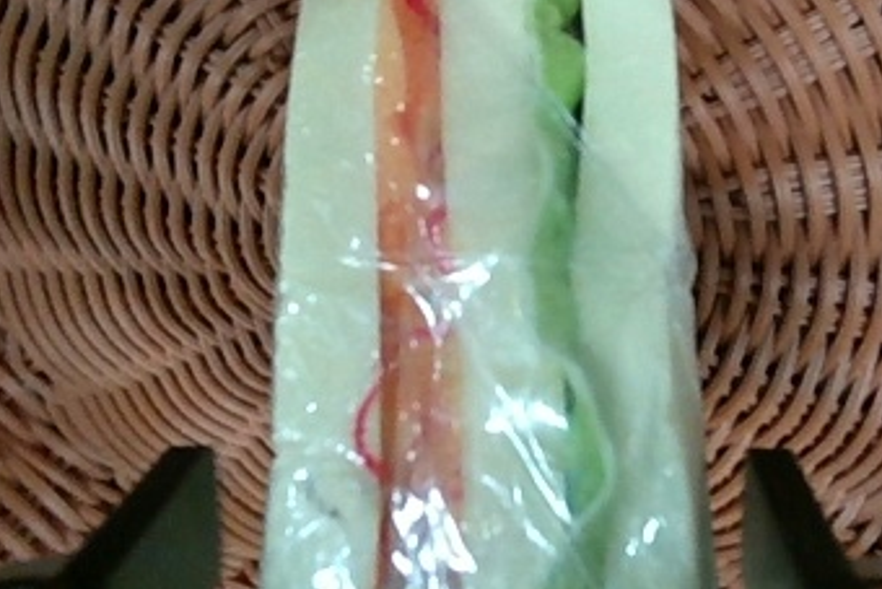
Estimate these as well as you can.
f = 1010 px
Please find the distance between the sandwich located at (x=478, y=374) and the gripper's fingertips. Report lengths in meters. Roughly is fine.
0.06 meters

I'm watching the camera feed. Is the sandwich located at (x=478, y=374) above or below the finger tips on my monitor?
above

